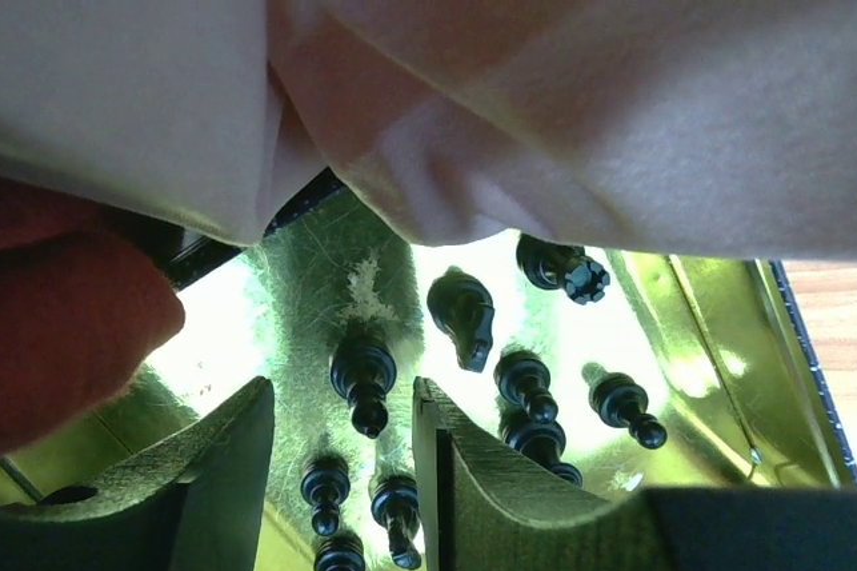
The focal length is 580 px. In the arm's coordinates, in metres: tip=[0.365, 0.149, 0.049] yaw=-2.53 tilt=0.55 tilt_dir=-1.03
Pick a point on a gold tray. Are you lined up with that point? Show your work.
Gold tray: pixel (727, 346)
Spot straight below the gripper: (342, 364)
Error right in the picture ≈ 0.117 m
Error up in the picture ≈ 0.003 m
Picture right, in the arm's axes = (cos(yaw), sin(yaw)) = (cos(-2.53), sin(-2.53)) = (-0.819, -0.574)
Picture up, in the arm's axes = (-sin(yaw), cos(yaw)) = (0.574, -0.819)
Move = error right * picture right + error up * picture up = 0.117 * (-0.819, -0.574) + 0.003 * (0.574, -0.819) = (-0.094, -0.070) m
New position = tip + move = (0.365, 0.149) + (-0.094, -0.070) = (0.271, 0.079) m
Distance to move = sqrt((-0.094)^2 + (-0.070)^2) = 0.117 m
Lined up (within 0.02 m)? 0.117 >= 0.02, so no
